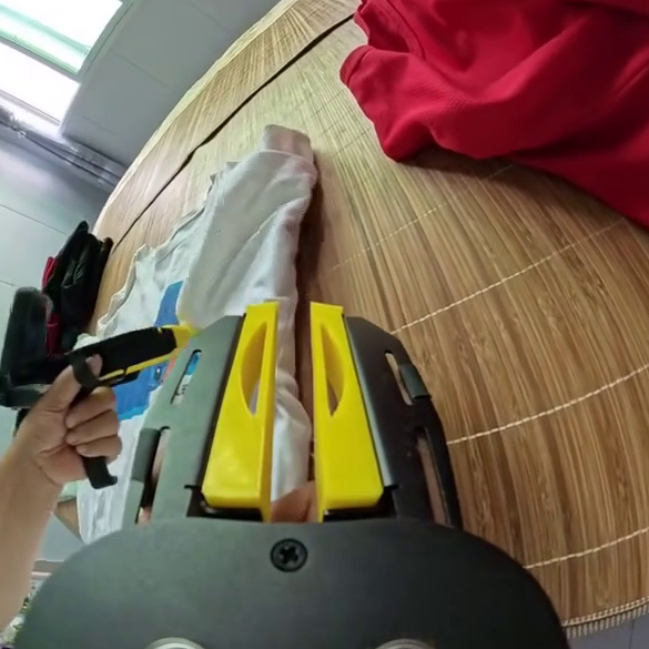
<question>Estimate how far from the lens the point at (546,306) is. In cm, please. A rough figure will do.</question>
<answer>around 16 cm</answer>
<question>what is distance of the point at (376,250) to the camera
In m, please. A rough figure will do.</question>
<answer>around 0.26 m</answer>
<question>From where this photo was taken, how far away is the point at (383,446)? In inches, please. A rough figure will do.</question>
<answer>around 3 in</answer>
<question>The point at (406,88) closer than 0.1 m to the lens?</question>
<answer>no</answer>
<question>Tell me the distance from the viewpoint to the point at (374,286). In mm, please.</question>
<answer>around 249 mm</answer>
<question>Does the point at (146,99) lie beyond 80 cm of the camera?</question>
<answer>yes</answer>
